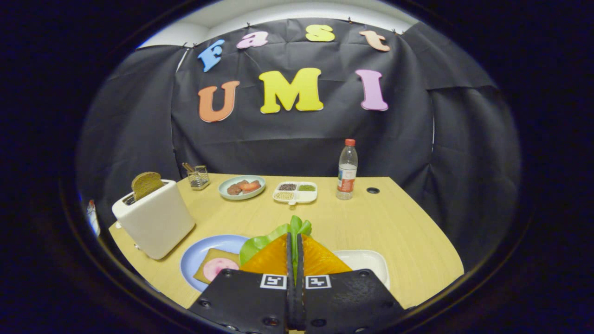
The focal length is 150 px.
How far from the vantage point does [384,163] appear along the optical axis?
32.92 inches

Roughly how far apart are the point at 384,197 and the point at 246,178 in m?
0.629

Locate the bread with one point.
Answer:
(208,267)

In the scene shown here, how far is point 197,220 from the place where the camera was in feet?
1.264

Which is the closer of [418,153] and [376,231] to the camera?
[376,231]

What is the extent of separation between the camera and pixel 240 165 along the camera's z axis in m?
0.922

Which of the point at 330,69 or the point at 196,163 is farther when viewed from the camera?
the point at 196,163

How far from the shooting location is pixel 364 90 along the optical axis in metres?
0.695

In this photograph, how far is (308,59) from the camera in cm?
66.2

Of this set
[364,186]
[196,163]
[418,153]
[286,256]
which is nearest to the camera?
[286,256]

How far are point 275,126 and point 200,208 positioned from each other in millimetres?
635

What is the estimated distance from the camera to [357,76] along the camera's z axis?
0.672 m

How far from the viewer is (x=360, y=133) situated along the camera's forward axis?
2.609 feet

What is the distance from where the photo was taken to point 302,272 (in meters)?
0.071

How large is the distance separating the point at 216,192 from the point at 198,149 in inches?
21.29

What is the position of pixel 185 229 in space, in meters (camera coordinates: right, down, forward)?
(-0.325, 0.195, 0.288)

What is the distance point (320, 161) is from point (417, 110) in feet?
2.531

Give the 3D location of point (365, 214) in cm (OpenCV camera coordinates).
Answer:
(20.2, 16.2, 41.9)
